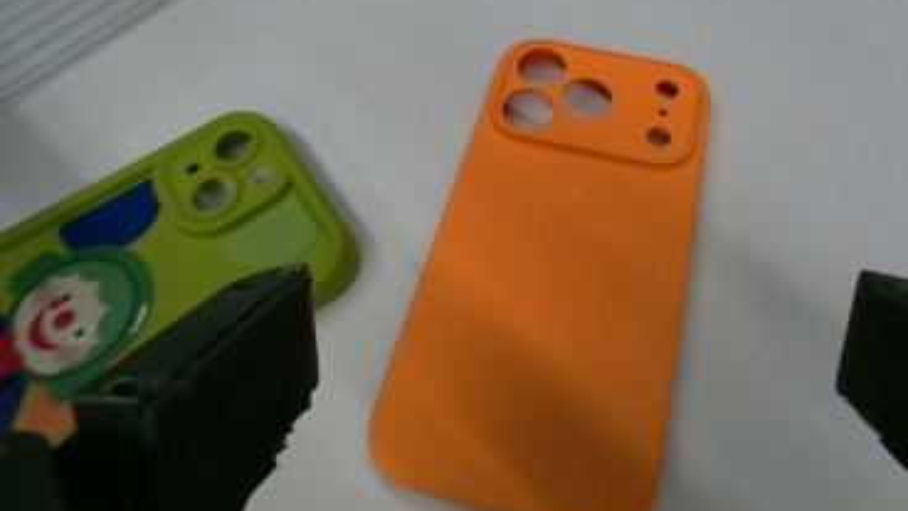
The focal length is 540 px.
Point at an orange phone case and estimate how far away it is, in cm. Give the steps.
Position in the image: (544, 304)
Endpoints: (428, 257), (681, 311)
Size in pixels = √((681 - 428)² + (311 - 257)²) = 259 px
Actual size ≈ 7.4 cm
Distance = focal length × actual size / size in pixels = 540 × 7.4 / 259 = 15.4 cm
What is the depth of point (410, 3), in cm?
21.8
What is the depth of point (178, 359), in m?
0.060
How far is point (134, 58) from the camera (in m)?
0.208
